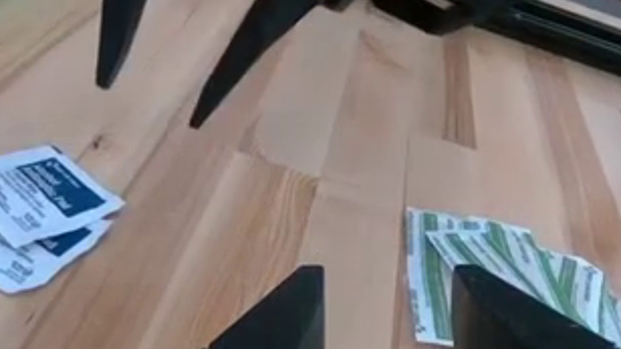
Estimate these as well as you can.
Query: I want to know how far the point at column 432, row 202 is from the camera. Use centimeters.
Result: 33.4 cm
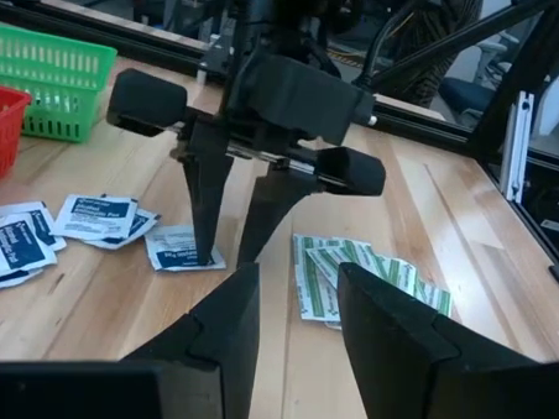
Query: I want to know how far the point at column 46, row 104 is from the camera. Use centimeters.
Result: 31.4 cm
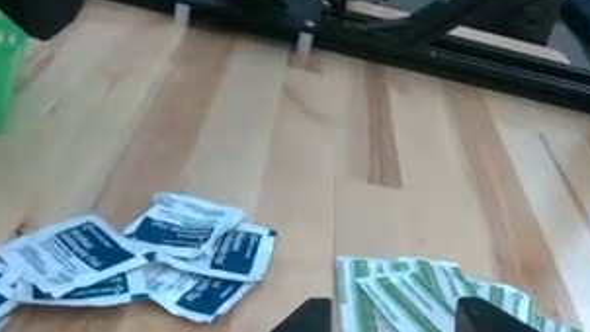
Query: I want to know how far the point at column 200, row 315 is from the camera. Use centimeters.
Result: 26.6 cm
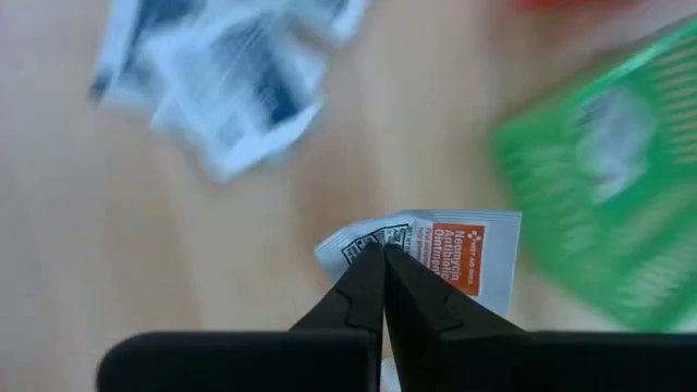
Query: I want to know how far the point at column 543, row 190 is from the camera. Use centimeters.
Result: 16.6 cm
